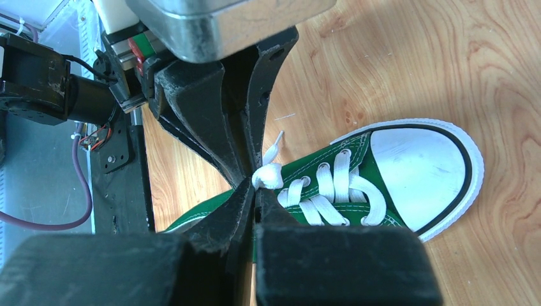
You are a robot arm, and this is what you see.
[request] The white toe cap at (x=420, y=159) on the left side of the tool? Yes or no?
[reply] No.
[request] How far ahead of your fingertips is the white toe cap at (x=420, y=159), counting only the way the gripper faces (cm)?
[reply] Roughly 2.4 centimeters.
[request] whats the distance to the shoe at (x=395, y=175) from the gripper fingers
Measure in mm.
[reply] Roughly 93 millimeters.
